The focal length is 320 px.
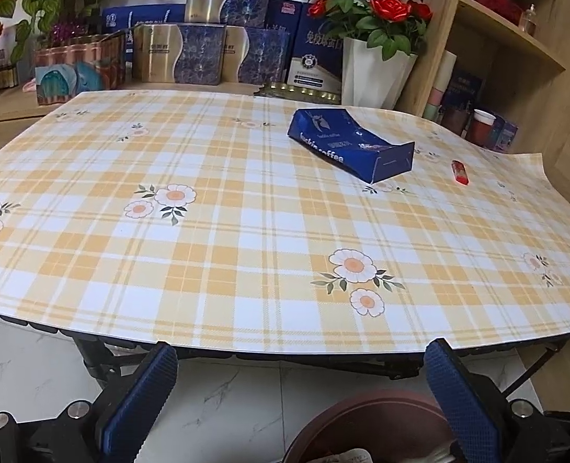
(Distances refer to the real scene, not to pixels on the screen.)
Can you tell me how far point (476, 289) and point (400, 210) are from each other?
125mm

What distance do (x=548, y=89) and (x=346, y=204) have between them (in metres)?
0.853

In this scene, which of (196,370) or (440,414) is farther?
(196,370)

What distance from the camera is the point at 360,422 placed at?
1.111 feet

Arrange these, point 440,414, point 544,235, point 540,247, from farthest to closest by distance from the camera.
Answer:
point 544,235, point 540,247, point 440,414

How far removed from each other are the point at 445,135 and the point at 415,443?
64.8 centimetres

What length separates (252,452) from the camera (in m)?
0.521

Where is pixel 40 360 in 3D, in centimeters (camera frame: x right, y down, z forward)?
(-58.6, 29.0, 55.1)

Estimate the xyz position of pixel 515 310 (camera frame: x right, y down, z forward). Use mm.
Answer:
(219, 72, 242)

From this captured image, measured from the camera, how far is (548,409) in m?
0.599

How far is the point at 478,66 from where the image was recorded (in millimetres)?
867

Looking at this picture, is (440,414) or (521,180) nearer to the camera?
(440,414)

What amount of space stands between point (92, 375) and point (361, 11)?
76.9 centimetres

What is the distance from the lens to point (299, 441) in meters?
0.269

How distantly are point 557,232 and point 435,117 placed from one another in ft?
1.410

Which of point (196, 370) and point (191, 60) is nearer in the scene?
point (196, 370)

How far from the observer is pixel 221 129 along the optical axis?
1.433ft

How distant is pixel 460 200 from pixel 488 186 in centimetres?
14.6

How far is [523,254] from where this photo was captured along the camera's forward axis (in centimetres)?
32.7

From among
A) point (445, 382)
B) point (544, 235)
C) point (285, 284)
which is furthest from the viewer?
point (544, 235)

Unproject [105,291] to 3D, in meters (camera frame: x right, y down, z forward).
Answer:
(-0.121, 0.038, 0.190)

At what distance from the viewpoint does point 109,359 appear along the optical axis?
32.0cm

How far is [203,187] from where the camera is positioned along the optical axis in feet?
1.007
